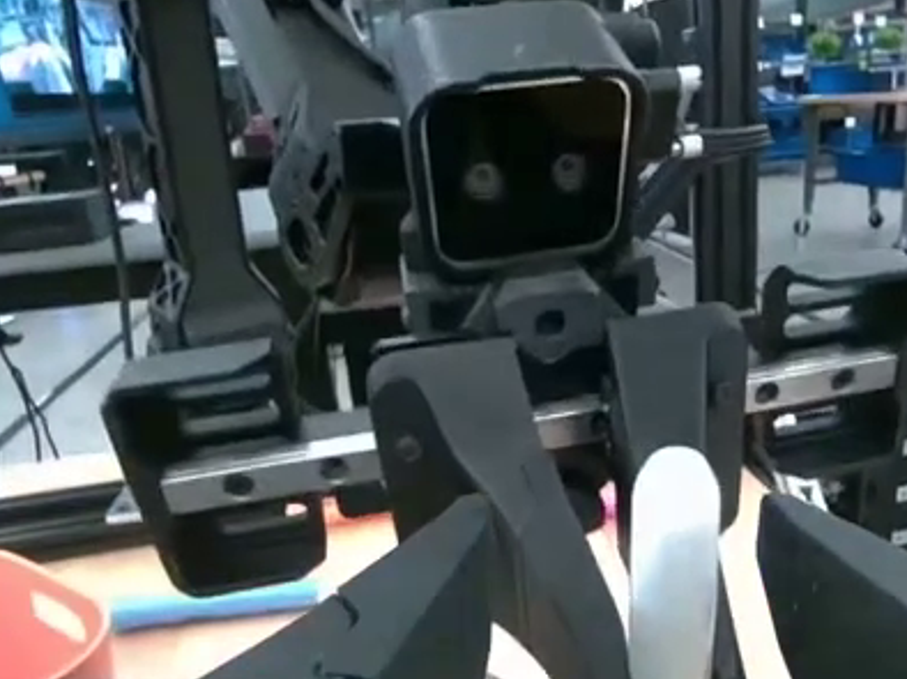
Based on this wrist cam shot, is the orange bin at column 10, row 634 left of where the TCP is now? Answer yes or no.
Yes.
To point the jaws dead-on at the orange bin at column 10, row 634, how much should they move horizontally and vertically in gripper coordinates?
10.3 inches to the left; 6.6 inches down.
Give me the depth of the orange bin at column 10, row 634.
About 13.5 inches.
